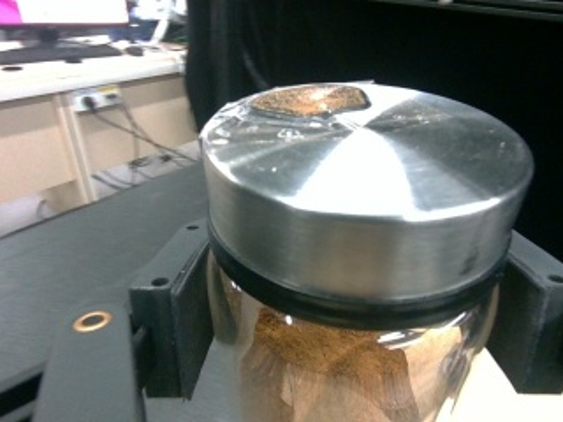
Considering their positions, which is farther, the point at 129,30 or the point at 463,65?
the point at 129,30

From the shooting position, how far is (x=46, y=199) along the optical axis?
1871mm

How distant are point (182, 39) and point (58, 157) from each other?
32.90 inches

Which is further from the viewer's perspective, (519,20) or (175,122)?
(175,122)

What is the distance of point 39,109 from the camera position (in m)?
1.410

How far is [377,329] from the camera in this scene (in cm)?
6.3

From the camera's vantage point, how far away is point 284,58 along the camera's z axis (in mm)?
1410

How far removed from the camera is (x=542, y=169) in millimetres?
1005

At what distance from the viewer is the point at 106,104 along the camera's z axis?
61.93 inches

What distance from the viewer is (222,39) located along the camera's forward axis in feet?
4.657

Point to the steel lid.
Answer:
[368,176]

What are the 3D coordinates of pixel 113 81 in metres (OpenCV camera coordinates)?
(-0.662, -0.513, 1.553)

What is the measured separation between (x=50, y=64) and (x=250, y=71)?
0.760 m

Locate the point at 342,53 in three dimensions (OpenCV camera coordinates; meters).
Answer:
(0.204, -0.525, 1.255)

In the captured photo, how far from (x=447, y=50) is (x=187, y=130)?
4.240ft

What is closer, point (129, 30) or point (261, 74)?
point (261, 74)

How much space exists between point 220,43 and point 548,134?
1.127 m

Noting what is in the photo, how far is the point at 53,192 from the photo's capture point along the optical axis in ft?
5.881
